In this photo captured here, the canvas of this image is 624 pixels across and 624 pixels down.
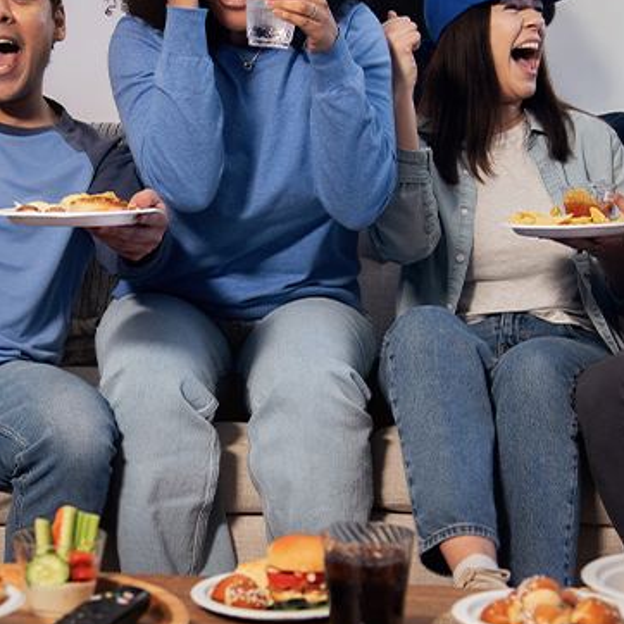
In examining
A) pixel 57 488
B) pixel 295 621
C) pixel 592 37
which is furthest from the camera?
pixel 592 37

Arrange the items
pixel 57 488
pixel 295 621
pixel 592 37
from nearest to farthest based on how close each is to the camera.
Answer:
pixel 295 621 < pixel 57 488 < pixel 592 37

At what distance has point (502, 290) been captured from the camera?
2.82 m

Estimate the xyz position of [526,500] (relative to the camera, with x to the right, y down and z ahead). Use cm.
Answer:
(33, 29, 248)

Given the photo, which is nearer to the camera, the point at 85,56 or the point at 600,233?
the point at 600,233

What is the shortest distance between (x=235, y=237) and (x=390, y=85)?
377mm

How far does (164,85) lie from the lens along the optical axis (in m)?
2.59

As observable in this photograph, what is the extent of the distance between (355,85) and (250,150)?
0.24 meters

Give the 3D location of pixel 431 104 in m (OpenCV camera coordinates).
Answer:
(0.22, -0.39, 2.99)

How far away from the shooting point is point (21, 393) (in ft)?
8.21

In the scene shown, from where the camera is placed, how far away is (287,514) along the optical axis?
8.04 ft

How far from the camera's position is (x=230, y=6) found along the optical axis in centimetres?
272

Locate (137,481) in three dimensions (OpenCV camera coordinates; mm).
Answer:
(-268, 261, 2469)

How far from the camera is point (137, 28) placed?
2.81 meters

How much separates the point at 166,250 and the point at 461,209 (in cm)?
56

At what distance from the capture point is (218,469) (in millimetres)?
2513

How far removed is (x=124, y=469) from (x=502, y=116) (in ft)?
3.30

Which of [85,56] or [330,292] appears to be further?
[85,56]

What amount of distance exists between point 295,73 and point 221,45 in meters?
0.14

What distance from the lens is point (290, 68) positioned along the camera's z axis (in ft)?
9.04

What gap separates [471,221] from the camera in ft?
9.33

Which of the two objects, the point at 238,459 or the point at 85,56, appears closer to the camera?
the point at 238,459

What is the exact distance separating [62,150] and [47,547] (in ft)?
4.54
